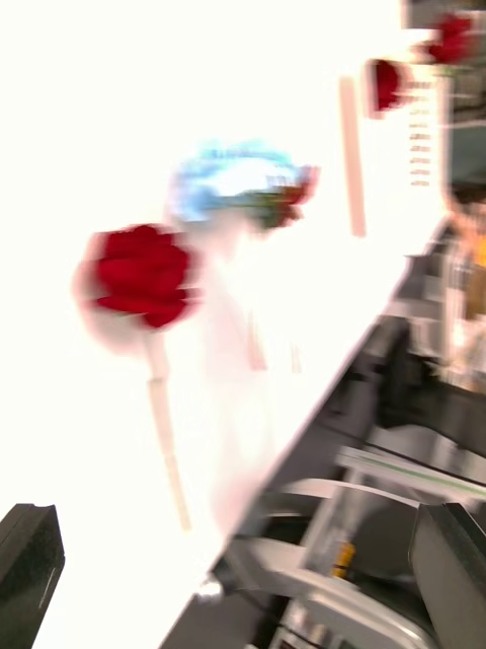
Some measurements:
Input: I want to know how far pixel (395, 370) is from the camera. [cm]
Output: 230.7
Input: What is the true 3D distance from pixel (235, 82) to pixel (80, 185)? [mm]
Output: 245
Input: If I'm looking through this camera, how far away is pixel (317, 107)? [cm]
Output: 60.8
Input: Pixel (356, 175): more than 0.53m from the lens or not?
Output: Yes.
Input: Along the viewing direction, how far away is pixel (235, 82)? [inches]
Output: 17.5
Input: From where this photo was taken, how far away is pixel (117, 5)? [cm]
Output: 31.6
